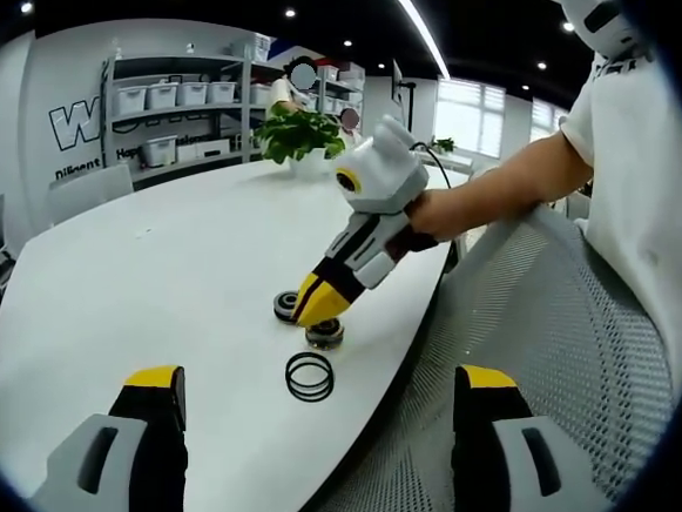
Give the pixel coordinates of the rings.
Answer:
(309, 377)

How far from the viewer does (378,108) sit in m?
5.093

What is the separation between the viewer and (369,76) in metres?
4.904

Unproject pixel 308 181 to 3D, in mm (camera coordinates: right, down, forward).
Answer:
(-123, -281, 903)

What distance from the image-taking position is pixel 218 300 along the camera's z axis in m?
0.295

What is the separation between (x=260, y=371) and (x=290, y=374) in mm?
30

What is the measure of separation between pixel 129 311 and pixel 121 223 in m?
0.451

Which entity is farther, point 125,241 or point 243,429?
point 125,241

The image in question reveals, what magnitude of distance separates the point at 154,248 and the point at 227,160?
2.643m

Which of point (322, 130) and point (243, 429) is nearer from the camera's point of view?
point (243, 429)

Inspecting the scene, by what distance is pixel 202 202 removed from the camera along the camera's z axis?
25.39 inches

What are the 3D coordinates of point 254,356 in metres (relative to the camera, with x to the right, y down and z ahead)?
(-0.088, 0.103, 0.228)

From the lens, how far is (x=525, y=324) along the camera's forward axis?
0.541 feet

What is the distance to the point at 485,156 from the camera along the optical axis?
457.8 centimetres

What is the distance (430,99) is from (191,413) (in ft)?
20.565

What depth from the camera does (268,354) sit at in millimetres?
233

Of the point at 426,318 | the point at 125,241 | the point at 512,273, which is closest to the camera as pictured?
the point at 512,273

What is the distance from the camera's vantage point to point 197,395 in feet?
0.572
